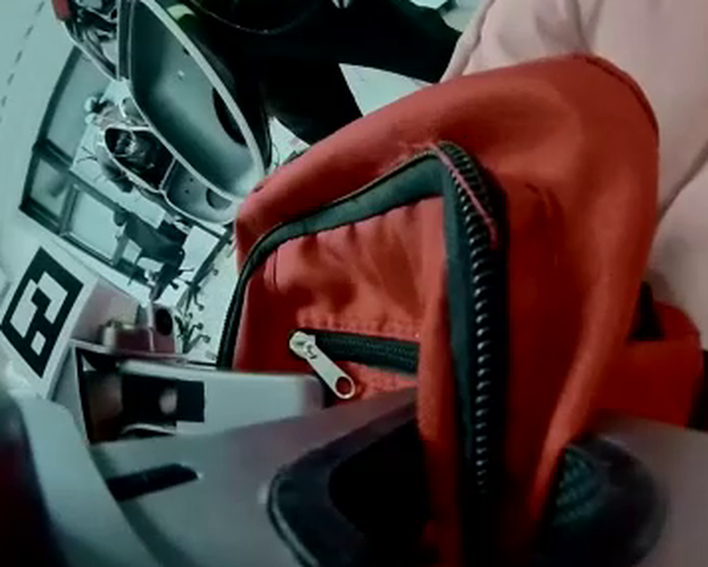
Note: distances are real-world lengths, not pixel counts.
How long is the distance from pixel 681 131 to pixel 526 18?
131 millimetres

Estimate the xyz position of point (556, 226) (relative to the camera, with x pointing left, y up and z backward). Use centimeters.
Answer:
(-6.1, 1.7, -7.6)

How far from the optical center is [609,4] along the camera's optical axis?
8.6 cm

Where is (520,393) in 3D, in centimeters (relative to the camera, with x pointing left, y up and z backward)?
(-4.8, -3.5, -7.8)

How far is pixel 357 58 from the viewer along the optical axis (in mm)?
587

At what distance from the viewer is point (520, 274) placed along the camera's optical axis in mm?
79

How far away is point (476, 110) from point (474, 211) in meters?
0.04

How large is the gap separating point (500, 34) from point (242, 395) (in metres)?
0.28

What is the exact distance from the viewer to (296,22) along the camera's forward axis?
1.626 ft

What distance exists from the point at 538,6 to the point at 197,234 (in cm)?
337.0

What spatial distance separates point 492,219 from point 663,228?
0.540 ft

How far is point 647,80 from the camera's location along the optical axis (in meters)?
0.09

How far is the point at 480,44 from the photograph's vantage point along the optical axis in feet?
0.56

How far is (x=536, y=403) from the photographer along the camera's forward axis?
0.08 meters

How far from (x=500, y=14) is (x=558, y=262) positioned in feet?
0.68

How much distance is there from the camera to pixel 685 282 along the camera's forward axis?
0.11m

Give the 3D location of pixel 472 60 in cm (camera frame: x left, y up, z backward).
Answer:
(-8.0, 17.5, -18.2)

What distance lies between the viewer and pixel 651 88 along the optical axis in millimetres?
95
